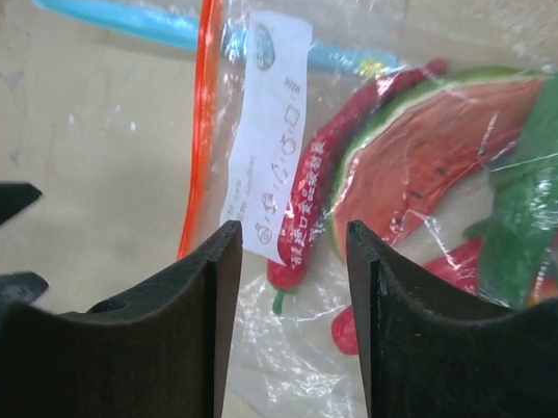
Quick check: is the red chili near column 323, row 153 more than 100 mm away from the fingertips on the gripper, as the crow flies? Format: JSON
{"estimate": false}
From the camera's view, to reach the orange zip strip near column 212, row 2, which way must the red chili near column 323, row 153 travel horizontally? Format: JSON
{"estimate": "left"}
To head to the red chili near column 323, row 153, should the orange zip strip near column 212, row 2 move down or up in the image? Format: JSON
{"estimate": "down"}
